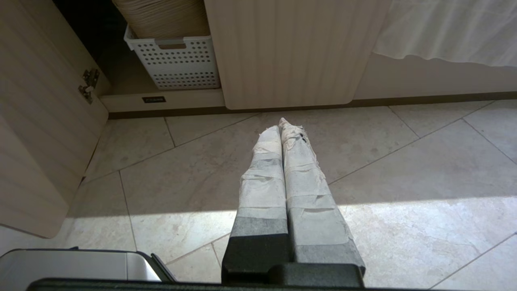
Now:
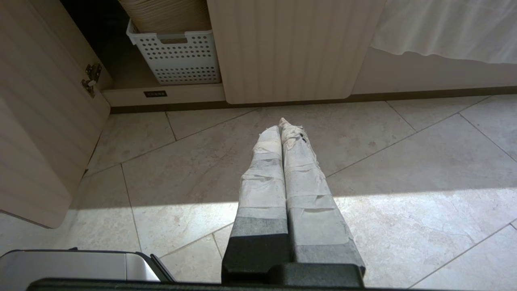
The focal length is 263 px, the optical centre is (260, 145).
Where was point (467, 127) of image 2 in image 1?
[471, 133]
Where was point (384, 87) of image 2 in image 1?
[387, 92]
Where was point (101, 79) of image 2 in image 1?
[98, 85]
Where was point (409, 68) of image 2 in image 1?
[412, 74]
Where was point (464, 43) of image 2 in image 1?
[468, 48]
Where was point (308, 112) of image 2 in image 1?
[309, 118]
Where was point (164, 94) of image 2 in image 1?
[163, 100]
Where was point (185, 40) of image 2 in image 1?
[183, 46]
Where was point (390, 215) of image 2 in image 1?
[393, 224]
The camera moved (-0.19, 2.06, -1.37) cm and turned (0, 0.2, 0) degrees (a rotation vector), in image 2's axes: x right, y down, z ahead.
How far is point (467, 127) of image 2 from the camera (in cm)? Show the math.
Match in image 1: (471, 133)
Lens distortion: small
Without the rotation = (471, 133) rotated by (0, -0.2, 0) degrees = (469, 133)
Shift in y = 133 − 127 = 6 px, too small to triangulate
Depth by eye ≈ 86.7 cm
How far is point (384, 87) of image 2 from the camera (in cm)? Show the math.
Match in image 1: (387, 92)
Lens distortion: small
Without the rotation = (387, 92) rotated by (0, -0.2, 0) degrees = (386, 92)
Shift in y = 92 − 87 = 5 px, too small to triangulate
Depth by eye ≈ 86.7 cm
